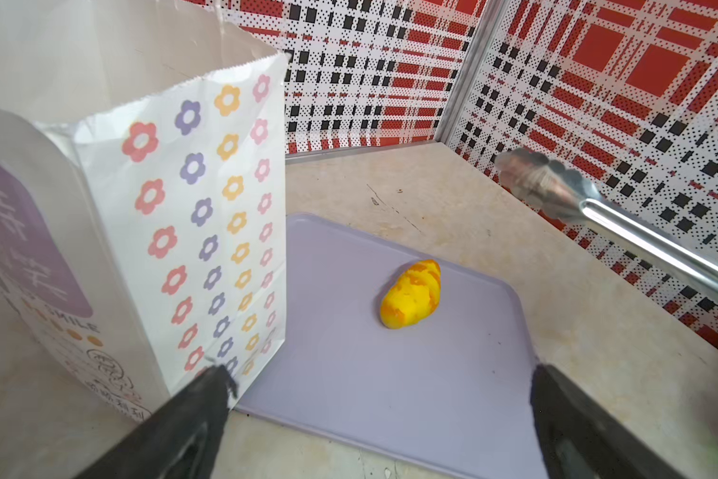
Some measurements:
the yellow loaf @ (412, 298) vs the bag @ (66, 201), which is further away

the yellow loaf

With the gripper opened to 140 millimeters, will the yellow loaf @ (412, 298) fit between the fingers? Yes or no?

yes

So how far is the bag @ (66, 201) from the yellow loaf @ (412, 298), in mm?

349 millimeters

